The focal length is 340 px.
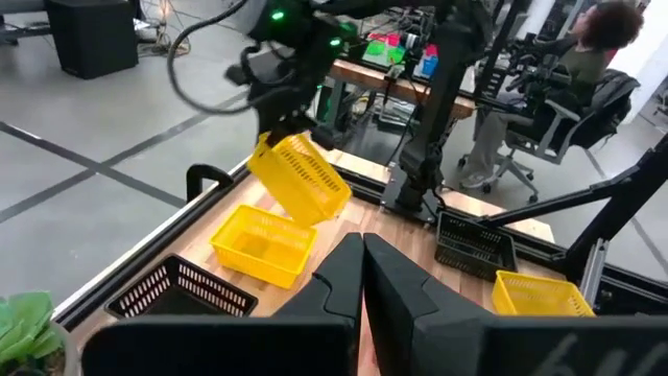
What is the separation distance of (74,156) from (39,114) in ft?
2.109

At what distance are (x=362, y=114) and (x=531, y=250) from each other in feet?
7.145

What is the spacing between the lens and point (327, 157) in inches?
35.48

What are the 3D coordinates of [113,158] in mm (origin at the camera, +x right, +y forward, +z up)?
(-1397, 2100, 204)

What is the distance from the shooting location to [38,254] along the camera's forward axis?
4.747 feet

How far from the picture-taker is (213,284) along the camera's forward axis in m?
0.478

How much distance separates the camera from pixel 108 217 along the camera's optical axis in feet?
5.563

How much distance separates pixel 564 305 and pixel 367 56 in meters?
1.618

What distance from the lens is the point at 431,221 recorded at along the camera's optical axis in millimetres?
740

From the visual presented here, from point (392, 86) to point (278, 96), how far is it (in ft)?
4.413

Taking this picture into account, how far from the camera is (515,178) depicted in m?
2.813

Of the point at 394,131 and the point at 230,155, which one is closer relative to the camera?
the point at 230,155

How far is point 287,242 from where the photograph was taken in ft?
2.007

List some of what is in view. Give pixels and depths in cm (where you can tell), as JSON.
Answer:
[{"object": "seated person", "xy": [589, 65]}, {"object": "yellow basket", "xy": [303, 179], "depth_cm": 50.0}]

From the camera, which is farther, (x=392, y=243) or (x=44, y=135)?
(x=44, y=135)

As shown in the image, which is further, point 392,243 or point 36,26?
point 36,26

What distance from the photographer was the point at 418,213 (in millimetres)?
753

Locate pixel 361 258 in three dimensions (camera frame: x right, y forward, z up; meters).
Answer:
(0.006, 0.084, -0.017)
